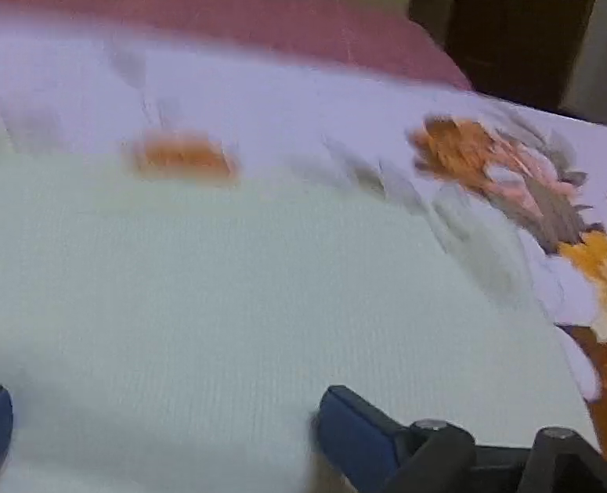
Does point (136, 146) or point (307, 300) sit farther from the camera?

point (136, 146)

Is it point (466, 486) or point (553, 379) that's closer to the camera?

point (466, 486)

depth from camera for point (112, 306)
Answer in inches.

7.6

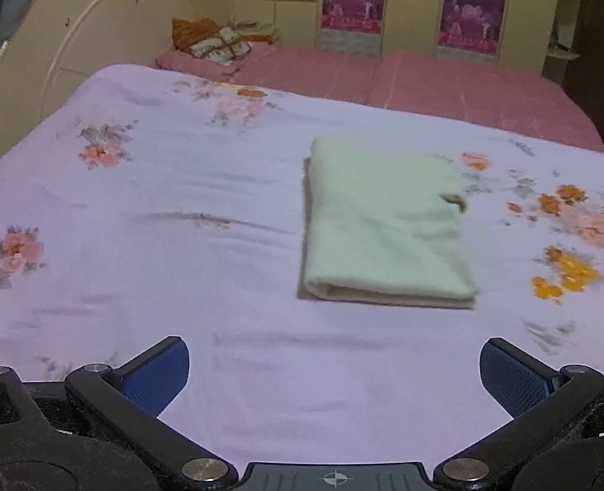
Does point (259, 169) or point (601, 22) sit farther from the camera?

point (601, 22)

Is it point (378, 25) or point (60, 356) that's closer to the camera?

point (60, 356)

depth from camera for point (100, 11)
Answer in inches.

52.7

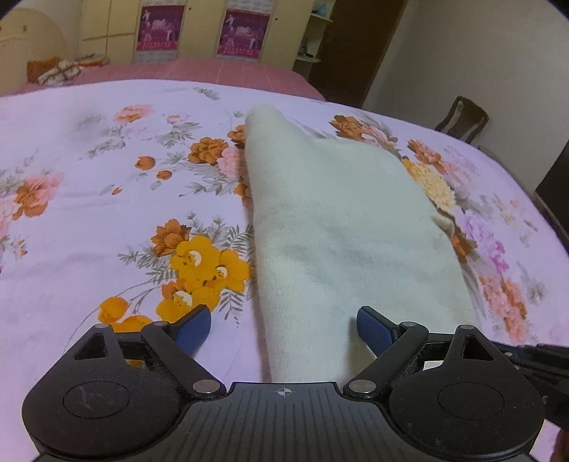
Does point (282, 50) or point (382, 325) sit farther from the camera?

point (282, 50)

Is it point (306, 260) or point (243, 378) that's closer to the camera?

point (243, 378)

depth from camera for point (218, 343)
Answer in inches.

5.4

